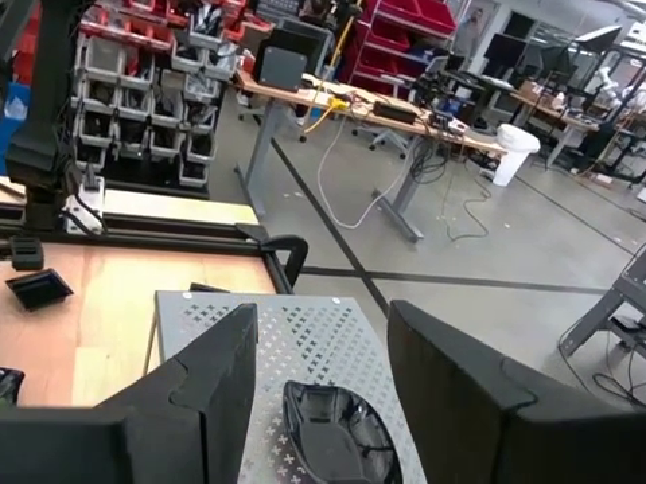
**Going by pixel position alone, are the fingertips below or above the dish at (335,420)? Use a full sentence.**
The fingertips appear above the dish at (335,420) in the camera image.

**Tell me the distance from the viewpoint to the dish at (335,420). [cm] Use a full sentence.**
The dish at (335,420) lies at roughly 34.0 cm from the camera.

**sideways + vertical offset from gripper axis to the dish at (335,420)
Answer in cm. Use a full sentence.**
The alignment correction needed for the dish at (335,420) in gripper coordinates is 3.5 cm to the right and 19.3 cm down.

